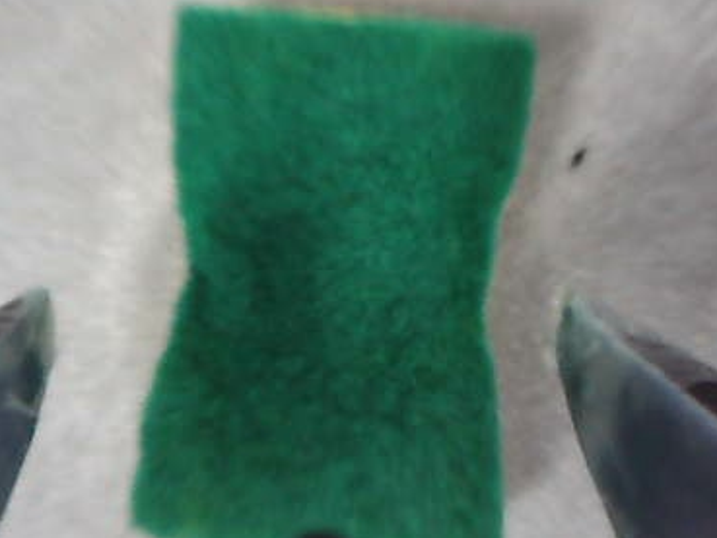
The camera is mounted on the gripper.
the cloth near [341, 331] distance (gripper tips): 3.0 centimeters
